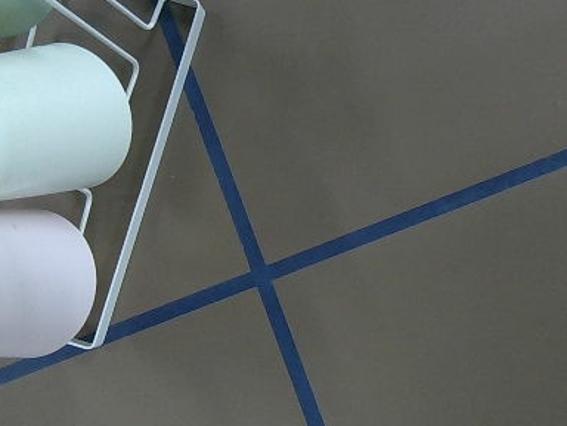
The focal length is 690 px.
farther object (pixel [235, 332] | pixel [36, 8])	pixel [235, 332]
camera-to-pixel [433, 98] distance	42.1 centimeters
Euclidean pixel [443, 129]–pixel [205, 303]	18.2 centimeters
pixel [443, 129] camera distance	41.9 centimeters
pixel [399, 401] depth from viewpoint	40.8 centimeters
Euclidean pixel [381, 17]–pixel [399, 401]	23.7 centimeters
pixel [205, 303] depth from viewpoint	42.9 centimeters
